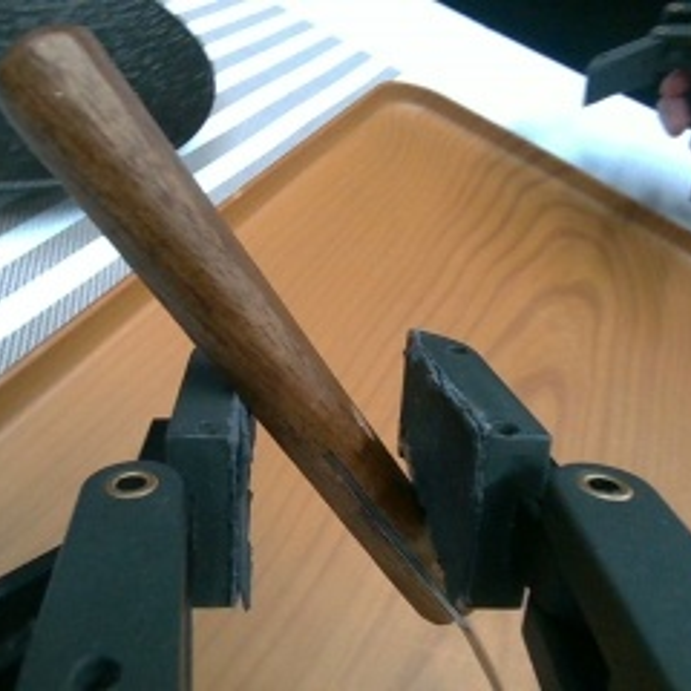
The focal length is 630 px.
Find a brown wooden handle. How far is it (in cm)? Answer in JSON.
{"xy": [73, 107], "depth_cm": 6.8}
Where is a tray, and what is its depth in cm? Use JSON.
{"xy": [416, 223], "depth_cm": 29.1}
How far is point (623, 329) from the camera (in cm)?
28.3
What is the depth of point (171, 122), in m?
0.258
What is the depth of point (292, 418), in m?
0.085
